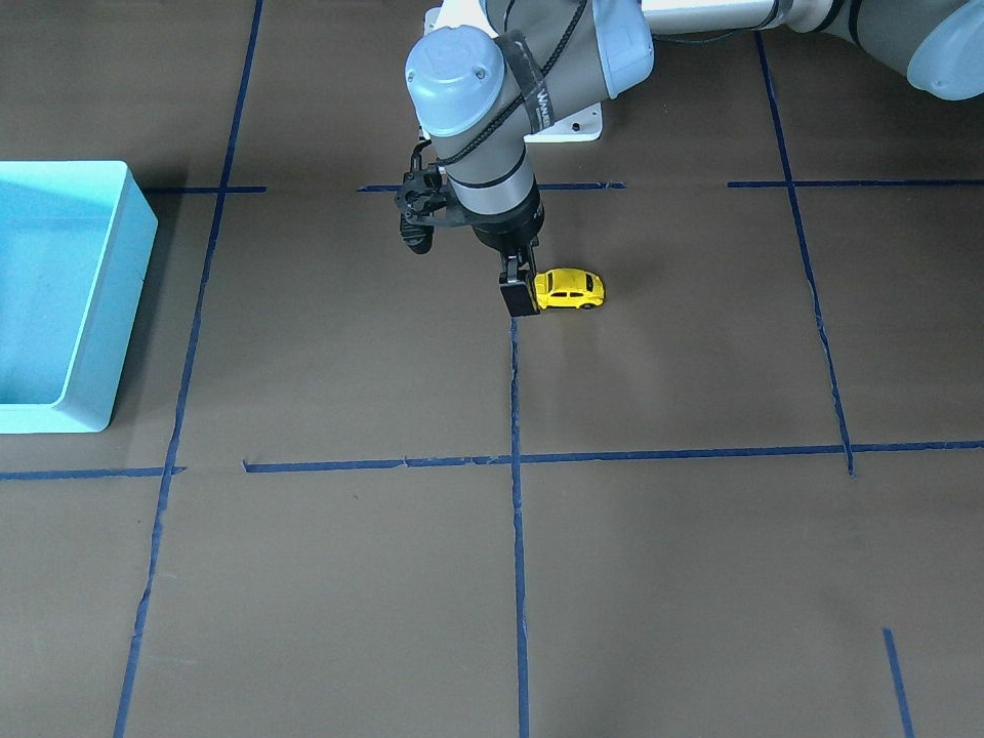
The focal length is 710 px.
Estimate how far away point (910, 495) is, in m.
0.84
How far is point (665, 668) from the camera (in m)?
0.75
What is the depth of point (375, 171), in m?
1.00
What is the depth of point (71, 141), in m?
0.99
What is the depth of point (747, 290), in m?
0.94
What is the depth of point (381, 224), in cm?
95.9
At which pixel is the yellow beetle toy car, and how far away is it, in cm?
(554, 287), 89.4 cm
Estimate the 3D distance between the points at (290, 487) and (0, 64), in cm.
81.5
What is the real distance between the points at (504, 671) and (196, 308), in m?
0.58
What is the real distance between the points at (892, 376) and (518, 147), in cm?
57.8
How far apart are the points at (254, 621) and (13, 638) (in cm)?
24.3
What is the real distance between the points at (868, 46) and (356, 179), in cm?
66.0
